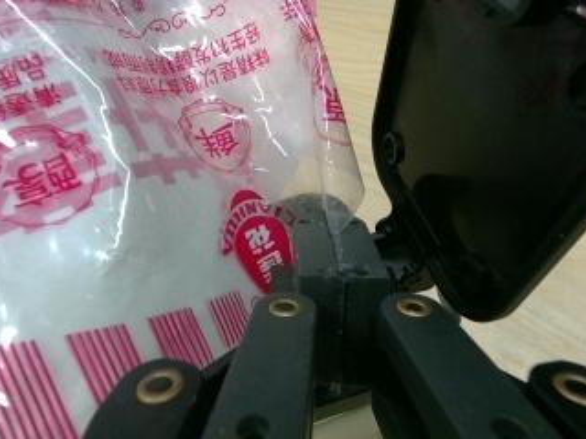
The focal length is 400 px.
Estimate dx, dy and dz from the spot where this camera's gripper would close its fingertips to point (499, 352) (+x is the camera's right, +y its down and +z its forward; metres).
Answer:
(0.083, 0.052, 0.064)

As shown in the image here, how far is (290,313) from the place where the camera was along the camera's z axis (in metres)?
0.07

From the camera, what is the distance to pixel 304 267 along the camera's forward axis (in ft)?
0.27

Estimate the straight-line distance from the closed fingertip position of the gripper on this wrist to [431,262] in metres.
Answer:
0.03

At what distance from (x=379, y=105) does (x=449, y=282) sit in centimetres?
5.8

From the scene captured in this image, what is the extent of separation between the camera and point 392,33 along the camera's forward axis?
10.8 cm

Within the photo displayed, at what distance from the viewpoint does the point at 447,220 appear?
0.339 ft

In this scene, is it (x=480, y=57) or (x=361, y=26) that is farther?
(x=361, y=26)

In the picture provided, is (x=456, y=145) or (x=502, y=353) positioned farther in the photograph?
(x=502, y=353)

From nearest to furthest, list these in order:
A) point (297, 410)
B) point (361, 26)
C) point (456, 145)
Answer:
point (297, 410) < point (456, 145) < point (361, 26)

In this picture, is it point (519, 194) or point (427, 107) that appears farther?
point (427, 107)

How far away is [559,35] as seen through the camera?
2.39 inches

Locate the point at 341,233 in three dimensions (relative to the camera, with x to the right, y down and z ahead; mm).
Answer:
(12, 4, 102)

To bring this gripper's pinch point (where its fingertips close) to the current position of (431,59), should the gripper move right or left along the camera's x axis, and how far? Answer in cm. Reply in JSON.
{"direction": "right", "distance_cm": 2.6}

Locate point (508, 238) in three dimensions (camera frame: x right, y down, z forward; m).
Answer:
(0.044, 0.004, 0.082)

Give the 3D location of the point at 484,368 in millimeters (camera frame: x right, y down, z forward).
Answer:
(27, 21, 56)

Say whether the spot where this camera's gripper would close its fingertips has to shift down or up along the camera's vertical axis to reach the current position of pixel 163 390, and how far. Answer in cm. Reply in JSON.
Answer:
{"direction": "down", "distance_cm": 1.8}

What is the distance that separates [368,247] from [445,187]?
0.093 ft

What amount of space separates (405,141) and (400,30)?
31mm

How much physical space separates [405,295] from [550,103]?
0.135 ft

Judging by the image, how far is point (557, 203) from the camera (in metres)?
0.07

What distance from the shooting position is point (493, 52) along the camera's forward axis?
0.08 meters

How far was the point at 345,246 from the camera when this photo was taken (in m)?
0.09

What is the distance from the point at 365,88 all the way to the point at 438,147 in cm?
23.0

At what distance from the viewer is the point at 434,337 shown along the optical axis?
0.06 m

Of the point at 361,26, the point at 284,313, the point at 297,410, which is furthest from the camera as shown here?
the point at 361,26
